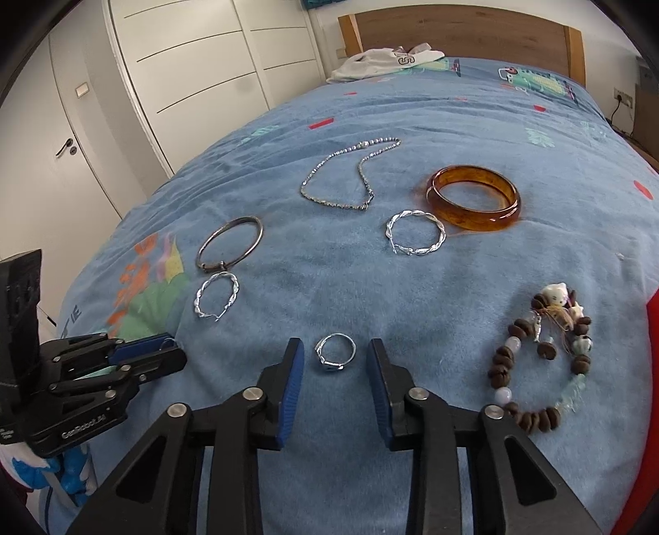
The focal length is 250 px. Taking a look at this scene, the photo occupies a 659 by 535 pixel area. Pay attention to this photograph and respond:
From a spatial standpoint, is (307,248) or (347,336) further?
(307,248)

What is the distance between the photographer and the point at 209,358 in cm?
13.7

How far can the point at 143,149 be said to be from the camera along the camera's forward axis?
30.69 inches

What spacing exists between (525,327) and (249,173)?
324 millimetres

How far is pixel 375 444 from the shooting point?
0.292ft

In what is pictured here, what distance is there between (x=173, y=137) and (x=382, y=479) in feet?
4.074

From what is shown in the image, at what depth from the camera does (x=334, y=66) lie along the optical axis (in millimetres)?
1408

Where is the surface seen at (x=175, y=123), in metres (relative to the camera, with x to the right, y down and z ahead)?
(-0.697, -0.684, 0.782)

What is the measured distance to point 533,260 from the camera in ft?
0.379

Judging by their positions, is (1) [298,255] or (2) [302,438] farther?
(1) [298,255]

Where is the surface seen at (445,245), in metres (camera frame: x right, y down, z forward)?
(0.067, -0.021, 0.143)

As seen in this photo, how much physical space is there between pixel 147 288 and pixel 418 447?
259 mm

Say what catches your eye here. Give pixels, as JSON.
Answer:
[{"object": "white garment", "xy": [382, 61]}, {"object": "silver chain necklace", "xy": [350, 175]}, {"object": "amber bangle", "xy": [473, 197]}, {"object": "brown bead bracelet", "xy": [540, 362]}]

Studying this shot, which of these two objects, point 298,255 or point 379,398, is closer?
point 379,398

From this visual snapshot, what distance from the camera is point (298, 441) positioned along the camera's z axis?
9.7 cm

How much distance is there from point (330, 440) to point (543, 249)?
0.160 meters

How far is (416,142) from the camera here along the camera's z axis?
9.60 inches

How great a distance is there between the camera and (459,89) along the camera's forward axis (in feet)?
1.638
